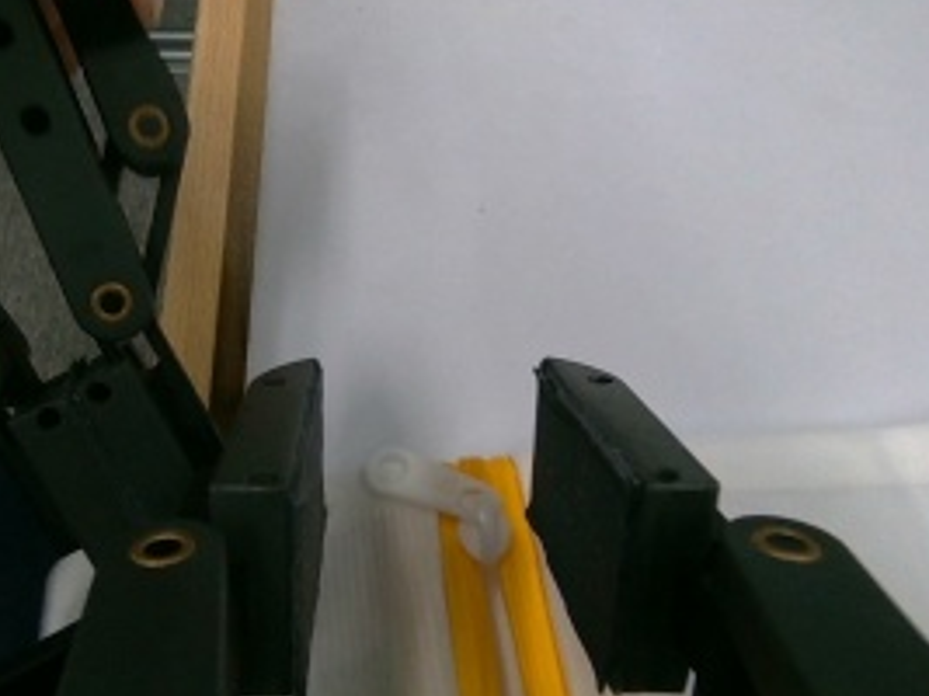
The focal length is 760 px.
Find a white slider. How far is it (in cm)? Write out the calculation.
Position in the image: (408, 478)
Edge pixels: (377, 454), (508, 540)
Apparent size = √((508 − 377)² + (540 − 454)²) = 157 px
True size ≈ 2.6 cm
Distance = focal length × true size / apparent size = 760 × 2.6 / 157 = 12.6 cm
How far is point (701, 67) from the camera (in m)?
0.180
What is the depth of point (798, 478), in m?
0.131
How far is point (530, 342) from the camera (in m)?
0.146
